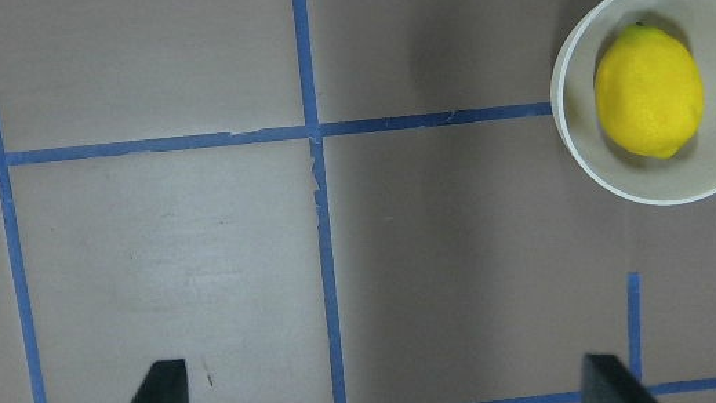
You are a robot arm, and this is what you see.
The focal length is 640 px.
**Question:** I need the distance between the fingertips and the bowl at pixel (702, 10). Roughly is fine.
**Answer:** roughly 39 cm

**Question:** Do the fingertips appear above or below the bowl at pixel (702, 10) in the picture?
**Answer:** below

